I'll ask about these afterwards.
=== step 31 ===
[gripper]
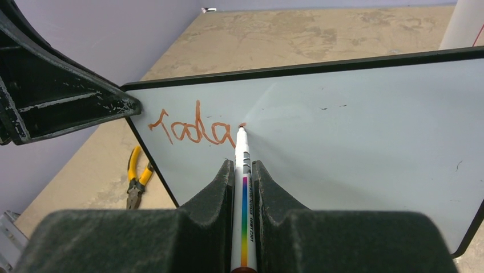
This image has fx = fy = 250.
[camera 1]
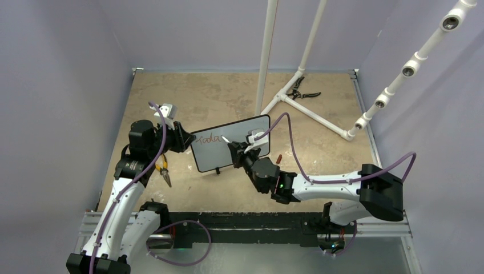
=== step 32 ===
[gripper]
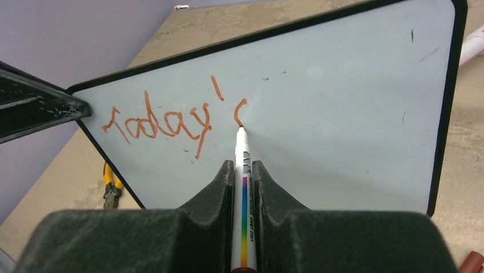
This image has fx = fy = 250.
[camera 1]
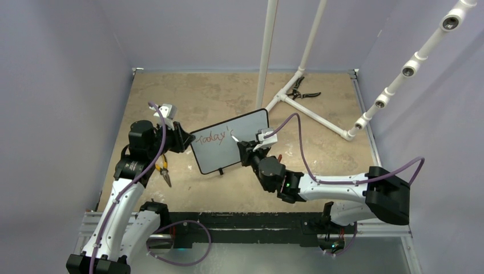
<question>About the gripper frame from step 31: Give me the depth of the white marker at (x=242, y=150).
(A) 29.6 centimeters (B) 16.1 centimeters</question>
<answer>(B) 16.1 centimeters</answer>
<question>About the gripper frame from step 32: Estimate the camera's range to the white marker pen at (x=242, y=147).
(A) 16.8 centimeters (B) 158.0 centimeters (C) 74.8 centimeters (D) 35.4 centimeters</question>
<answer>(A) 16.8 centimeters</answer>
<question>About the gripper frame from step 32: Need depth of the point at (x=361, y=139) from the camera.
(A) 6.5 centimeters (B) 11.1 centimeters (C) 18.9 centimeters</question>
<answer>(C) 18.9 centimeters</answer>
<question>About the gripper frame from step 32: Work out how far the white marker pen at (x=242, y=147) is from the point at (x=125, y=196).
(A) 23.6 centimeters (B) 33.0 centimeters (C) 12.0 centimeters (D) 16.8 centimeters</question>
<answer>(B) 33.0 centimeters</answer>
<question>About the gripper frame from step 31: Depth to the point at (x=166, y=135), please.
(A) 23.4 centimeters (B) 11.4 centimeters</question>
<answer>(A) 23.4 centimeters</answer>
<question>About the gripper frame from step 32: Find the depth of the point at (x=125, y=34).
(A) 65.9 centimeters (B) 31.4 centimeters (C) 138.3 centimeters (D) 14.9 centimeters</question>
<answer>(A) 65.9 centimeters</answer>
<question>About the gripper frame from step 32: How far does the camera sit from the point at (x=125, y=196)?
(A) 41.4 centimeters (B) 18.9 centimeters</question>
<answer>(A) 41.4 centimeters</answer>
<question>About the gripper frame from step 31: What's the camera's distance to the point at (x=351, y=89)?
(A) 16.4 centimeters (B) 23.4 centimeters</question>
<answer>(A) 16.4 centimeters</answer>
